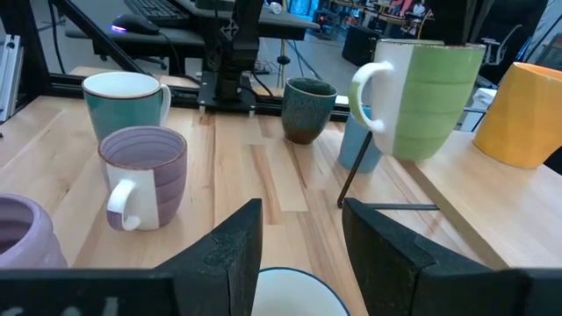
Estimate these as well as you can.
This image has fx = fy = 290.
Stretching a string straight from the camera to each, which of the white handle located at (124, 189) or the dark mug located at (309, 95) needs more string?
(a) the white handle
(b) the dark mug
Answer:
b
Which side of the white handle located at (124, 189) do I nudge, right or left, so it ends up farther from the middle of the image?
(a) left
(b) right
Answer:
b
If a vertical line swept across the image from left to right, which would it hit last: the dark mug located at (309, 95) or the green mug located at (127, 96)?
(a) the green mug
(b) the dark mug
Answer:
b
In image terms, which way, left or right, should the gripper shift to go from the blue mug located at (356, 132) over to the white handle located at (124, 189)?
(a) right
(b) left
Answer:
b
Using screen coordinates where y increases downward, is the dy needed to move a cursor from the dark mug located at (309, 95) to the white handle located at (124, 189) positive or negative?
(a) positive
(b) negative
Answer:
a
